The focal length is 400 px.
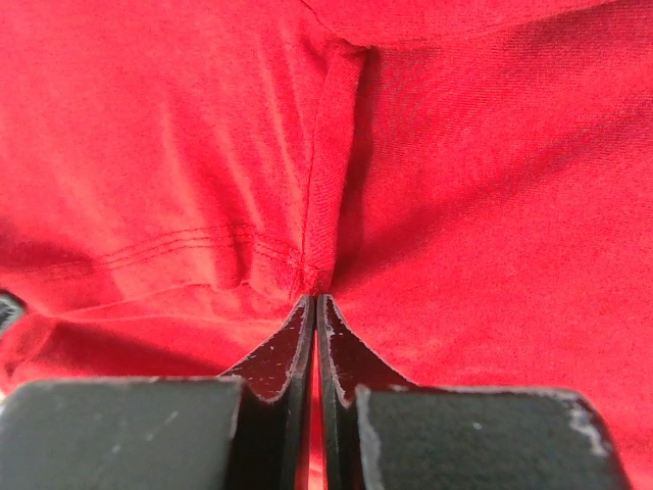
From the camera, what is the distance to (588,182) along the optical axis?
116 mm

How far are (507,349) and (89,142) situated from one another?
185 mm

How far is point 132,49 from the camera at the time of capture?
0.14 metres

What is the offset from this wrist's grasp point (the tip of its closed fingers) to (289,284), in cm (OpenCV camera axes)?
(-1.0, -0.7, 0.3)

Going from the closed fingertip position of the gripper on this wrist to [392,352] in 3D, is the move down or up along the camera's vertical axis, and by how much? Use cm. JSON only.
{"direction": "down", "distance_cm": 2.3}

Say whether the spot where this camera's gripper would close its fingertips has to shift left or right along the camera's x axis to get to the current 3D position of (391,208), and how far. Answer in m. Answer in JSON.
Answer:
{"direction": "right", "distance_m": 0.026}

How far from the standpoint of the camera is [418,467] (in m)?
0.03

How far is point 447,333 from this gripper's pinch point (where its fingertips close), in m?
0.05

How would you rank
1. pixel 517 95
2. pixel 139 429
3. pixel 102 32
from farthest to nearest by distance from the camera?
pixel 102 32
pixel 517 95
pixel 139 429

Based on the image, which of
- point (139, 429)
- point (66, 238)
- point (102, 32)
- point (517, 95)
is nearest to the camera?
point (139, 429)

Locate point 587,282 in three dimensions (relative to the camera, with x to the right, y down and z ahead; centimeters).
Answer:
(8.5, 1.1, 12.8)

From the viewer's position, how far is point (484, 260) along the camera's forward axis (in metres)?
0.14

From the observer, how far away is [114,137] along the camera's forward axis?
160 mm

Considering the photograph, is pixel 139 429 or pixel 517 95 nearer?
pixel 139 429

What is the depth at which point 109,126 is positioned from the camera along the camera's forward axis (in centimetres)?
15.8

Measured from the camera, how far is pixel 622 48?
101mm

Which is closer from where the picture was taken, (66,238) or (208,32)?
(208,32)

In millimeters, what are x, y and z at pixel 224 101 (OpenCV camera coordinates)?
(-35, -51, 139)

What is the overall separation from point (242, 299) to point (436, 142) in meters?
0.10

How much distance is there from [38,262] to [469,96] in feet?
0.70

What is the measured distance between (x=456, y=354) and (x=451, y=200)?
64 mm

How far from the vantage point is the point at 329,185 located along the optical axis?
133 mm

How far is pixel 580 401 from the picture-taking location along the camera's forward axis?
0.03 m

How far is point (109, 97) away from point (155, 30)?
35 millimetres

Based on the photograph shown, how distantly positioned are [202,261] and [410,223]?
0.09 metres

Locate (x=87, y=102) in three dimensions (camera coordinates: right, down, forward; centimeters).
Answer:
(-9.4, -5.7, 15.6)

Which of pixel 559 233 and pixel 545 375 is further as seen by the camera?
pixel 545 375
